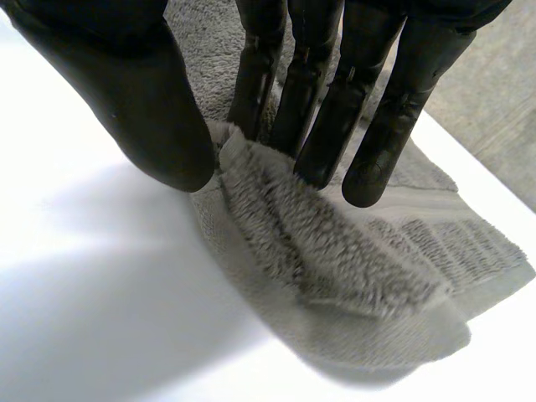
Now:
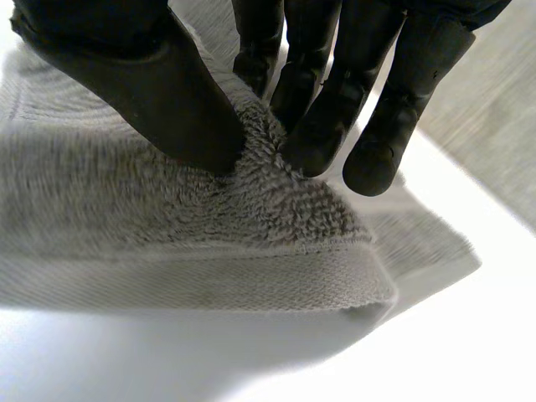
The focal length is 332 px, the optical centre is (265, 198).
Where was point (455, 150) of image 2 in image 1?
[490, 157]
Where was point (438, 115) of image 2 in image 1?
[473, 121]
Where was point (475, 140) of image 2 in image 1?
[512, 147]
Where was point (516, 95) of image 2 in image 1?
out of view
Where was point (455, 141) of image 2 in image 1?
[490, 148]
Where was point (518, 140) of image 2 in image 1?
out of view
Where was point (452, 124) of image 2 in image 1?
[488, 130]
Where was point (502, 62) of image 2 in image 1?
out of view
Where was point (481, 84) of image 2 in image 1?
[521, 91]
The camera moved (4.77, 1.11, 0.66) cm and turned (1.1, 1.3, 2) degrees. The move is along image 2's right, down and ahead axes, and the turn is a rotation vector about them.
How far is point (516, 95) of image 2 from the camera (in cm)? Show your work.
Same point in image 1: out of view, so can't triangulate
Depth ≈ 55.3 cm
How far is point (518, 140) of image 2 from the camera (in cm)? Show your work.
Same point in image 1: out of view, so can't triangulate
Depth ≈ 55.3 cm
